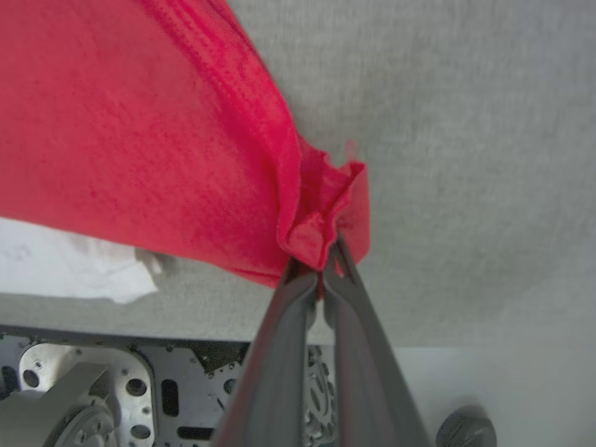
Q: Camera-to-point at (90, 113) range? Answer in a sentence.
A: In camera coordinates, the point at (90, 113) has a depth of 12.2 cm.
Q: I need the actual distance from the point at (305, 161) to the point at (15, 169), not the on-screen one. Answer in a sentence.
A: A string stretched from the point at (305, 161) to the point at (15, 169) would measure 12.3 cm.
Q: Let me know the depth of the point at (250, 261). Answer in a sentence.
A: The distance between the lens and the point at (250, 261) is 13.6 cm.
